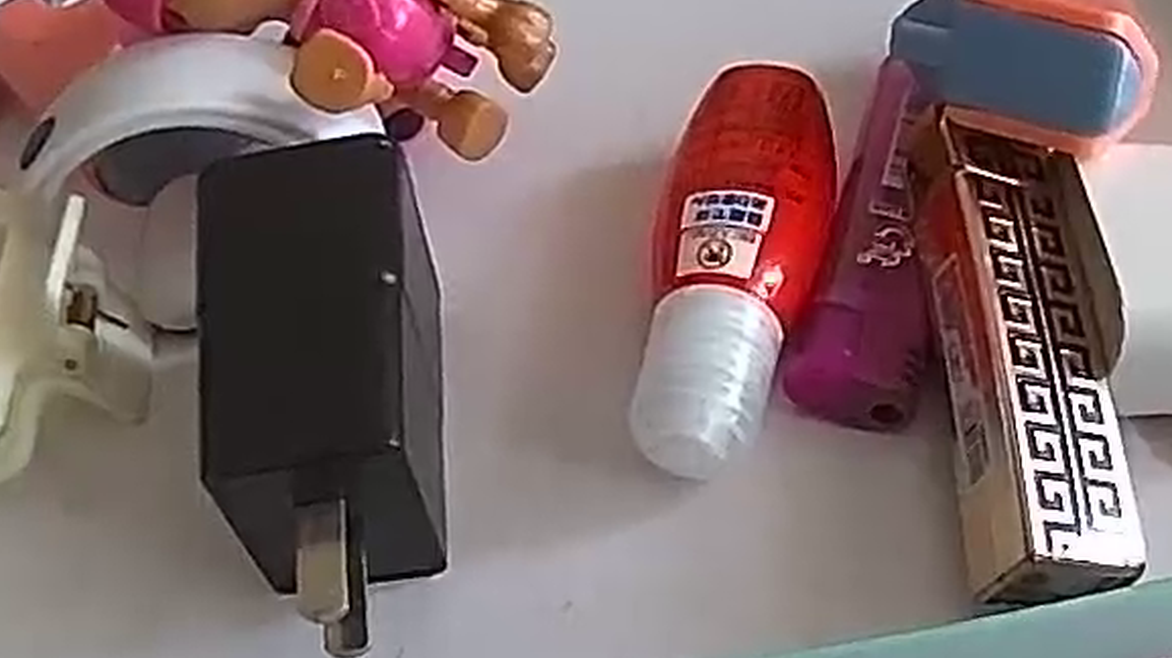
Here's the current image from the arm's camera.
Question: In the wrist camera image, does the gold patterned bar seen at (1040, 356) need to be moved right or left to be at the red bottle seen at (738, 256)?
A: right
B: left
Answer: B: left

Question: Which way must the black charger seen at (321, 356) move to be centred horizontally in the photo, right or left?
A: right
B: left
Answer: A: right

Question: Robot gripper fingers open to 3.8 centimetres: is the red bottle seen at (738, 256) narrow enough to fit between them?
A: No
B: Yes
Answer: B: Yes

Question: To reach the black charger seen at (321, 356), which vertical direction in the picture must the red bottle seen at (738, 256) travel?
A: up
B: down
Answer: B: down

